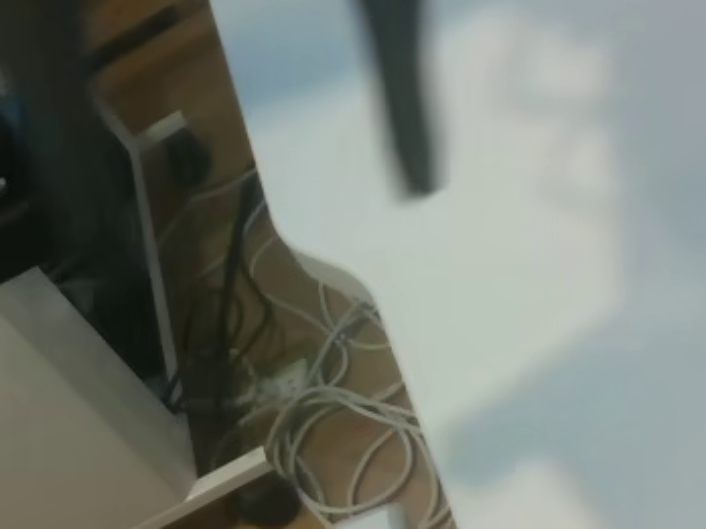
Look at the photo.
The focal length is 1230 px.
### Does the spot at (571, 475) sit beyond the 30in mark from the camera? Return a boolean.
False

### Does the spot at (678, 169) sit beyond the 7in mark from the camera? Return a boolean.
True

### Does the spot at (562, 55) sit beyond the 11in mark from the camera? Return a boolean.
True

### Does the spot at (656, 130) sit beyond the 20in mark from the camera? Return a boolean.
False

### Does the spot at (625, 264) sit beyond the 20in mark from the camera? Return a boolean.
False

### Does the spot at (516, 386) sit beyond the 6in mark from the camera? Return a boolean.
True

